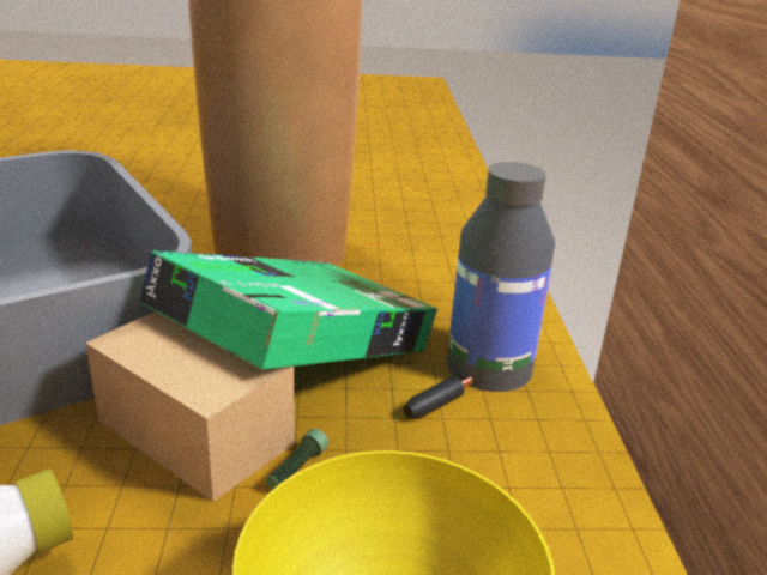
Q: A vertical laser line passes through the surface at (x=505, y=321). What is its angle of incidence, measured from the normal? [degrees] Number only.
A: 90
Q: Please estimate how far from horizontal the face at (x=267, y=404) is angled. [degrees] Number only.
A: 90
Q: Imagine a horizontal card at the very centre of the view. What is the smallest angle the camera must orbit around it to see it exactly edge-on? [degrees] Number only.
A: 29
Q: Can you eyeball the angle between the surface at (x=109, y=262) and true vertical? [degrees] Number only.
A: 90
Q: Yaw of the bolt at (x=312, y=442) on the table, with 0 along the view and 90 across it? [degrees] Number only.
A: 29
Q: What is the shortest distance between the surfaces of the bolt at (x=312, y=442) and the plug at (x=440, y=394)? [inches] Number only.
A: 1.9
